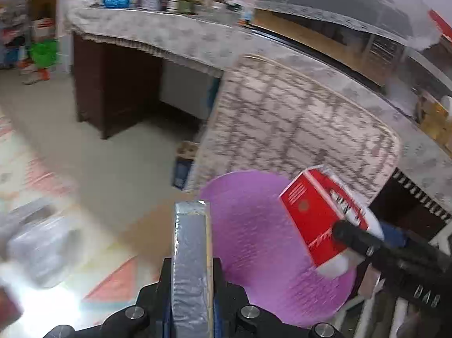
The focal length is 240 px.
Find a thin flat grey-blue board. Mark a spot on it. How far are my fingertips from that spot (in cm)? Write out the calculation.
Where the fingertips would meet: pixel (192, 265), depth ≈ 13.1 cm
Thin flat grey-blue board: pixel (192, 287), depth ≈ 9.2 cm
Ahead = object depth − fingertip depth = 9.2 − 13.1 = -3.9 cm
Right of the fingertips ≈ 0.0 cm
Down from the fingertips ≈ -0.1 cm
Straight-line distance = √(ahead² + right² + down²) = √((-3.9)² + 0.0² + (-0.1)²) = 3.9 cm
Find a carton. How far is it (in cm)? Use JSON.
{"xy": [320, 216], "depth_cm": 18.5}
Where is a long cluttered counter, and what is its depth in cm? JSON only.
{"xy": [155, 28], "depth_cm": 81.8}
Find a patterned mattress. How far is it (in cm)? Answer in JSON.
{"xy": [296, 130], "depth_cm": 44.3}
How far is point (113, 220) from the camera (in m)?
1.15
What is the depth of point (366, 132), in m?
0.37
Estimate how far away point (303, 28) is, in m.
0.57
